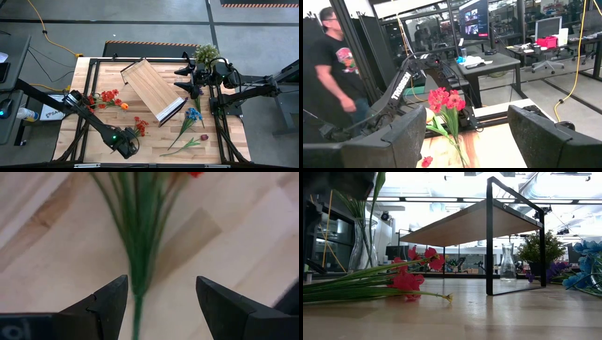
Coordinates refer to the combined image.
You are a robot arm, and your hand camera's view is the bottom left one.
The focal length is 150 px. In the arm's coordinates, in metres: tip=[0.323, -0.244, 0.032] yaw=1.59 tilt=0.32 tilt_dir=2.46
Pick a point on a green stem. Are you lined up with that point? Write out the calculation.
Green stem: at (137, 281)
Spot straight below the gripper: (154, 274)
Error right in the image ≈ -0.016 m
Error up in the image ≈ -0.005 m
Image right, in the arm's axes = (cos(yaw), sin(yaw)) = (cos(1.59), sin(1.59)) = (-0.019, 1.000)
Image up, in the arm's axes = (-sin(yaw), cos(yaw)) = (-1.000, -0.019)
Move = error right × image right + error up × image up = -0.016 × (-0.019, 1.000) + (-0.005) × (-1.000, -0.019) = (0.005, -0.016) m
Goal = tip + move = (0.323, -0.244) + (0.005, -0.016) = (0.328, -0.260) m
Distance to move = √(0.005² + (-0.016)²) = 0.017 m
Lined up (within 0.02 m)? 0.017 < 0.02, so yes
